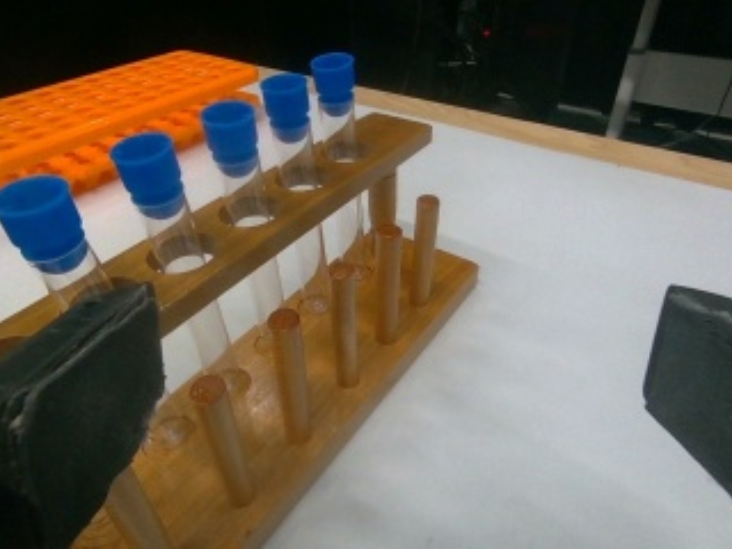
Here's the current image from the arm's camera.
[INFO] the spot at pixel (250, 369) or the spot at pixel (97, 472) nearer camera: the spot at pixel (97, 472)
[INFO] d(the spot at pixel (460, 348), the spot at pixel (710, 323)): 0.167 m
[INFO] distance between the spot at pixel (287, 67) and the spot at pixel (250, 369): 1.645 m
